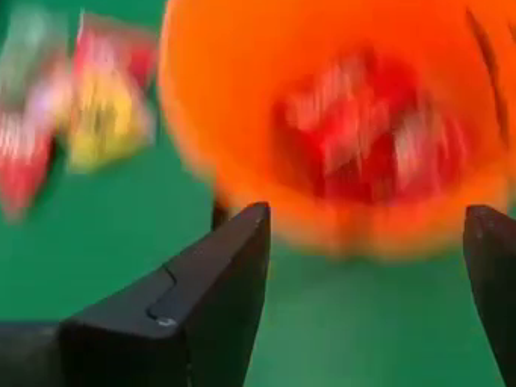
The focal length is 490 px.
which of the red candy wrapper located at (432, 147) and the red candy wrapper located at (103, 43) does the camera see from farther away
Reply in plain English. Farther: the red candy wrapper located at (103, 43)
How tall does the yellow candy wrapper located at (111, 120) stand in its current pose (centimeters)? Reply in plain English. It stands 2.5 centimetres high.
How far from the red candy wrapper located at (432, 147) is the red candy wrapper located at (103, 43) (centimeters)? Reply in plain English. That's roughly 26.3 centimetres.
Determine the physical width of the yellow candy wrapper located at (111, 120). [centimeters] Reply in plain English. roughly 5.7 centimetres
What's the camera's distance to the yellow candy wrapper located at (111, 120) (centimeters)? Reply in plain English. 34.4 centimetres or so.
